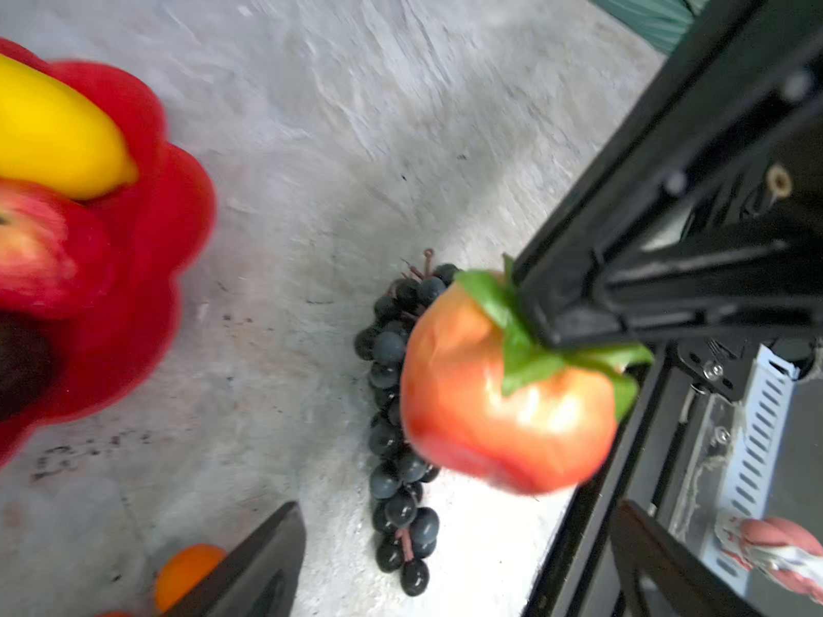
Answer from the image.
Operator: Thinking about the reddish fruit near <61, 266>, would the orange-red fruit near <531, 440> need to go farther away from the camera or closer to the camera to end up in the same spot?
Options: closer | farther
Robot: farther
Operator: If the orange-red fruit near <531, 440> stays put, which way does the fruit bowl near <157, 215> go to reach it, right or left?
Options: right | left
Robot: right
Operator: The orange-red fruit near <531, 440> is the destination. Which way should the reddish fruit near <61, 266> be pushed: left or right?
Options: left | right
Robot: right
